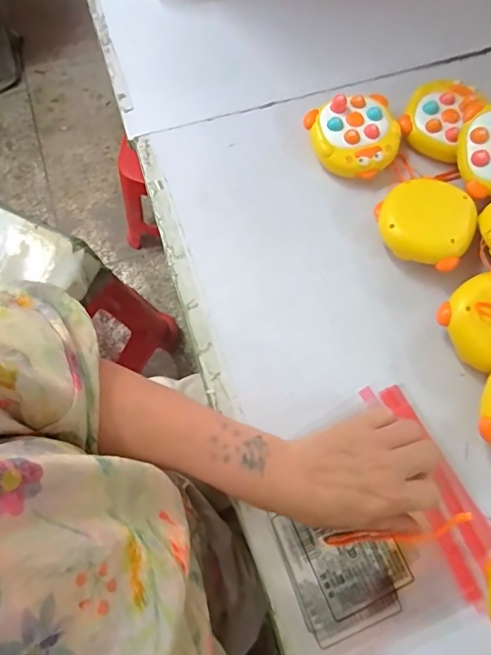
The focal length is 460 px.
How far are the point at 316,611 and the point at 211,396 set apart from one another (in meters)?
0.187

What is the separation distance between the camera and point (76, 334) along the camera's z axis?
1.099ft

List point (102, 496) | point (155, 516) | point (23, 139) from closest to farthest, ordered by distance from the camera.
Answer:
point (102, 496) → point (155, 516) → point (23, 139)

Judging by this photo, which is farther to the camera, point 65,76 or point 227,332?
point 65,76

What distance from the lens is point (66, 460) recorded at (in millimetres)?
254

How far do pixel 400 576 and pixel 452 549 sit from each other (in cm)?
4.7

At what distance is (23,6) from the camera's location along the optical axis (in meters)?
1.397

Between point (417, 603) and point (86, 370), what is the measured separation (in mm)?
311

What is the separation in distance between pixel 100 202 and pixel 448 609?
1222 millimetres

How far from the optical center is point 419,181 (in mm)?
435

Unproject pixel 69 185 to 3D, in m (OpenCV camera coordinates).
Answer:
(-0.495, -0.399, 1.294)

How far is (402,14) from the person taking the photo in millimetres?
558

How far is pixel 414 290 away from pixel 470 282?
47 millimetres

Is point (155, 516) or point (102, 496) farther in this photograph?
point (155, 516)

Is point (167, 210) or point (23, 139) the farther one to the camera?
point (23, 139)

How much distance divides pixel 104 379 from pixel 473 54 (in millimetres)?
526

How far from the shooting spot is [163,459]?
33.1 cm

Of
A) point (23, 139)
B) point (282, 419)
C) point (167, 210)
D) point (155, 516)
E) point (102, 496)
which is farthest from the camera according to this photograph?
point (23, 139)

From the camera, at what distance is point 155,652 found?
0.226 metres

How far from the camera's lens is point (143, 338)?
3.252ft

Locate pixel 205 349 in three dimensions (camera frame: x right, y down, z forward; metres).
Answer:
(-0.036, 0.020, 0.415)

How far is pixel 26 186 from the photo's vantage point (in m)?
1.303

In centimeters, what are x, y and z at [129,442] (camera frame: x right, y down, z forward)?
(-8.2, 8.2, 32.6)
